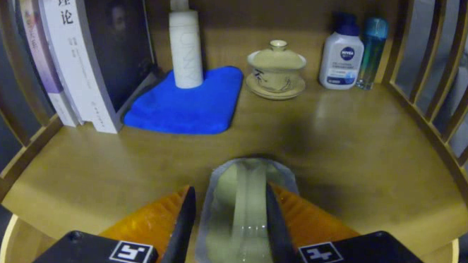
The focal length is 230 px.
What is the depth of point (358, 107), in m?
0.30
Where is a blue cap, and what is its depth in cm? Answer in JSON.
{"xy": [378, 26], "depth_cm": 27.6}
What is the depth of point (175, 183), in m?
0.19
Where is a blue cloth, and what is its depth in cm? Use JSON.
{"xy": [170, 111], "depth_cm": 26.7}
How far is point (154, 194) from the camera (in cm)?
18.1
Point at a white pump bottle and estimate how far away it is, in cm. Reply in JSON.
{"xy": [183, 17], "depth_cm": 28.9}
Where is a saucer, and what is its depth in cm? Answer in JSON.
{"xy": [286, 94], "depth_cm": 30.5}
